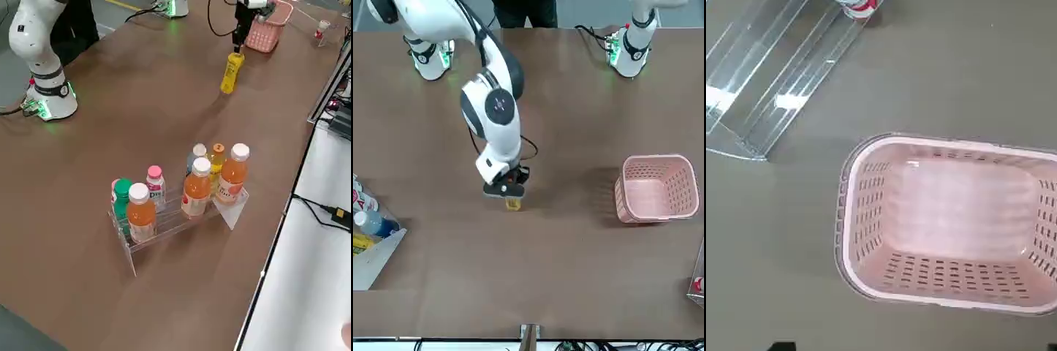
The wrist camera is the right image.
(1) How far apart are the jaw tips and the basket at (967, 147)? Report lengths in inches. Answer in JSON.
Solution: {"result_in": 14.2}
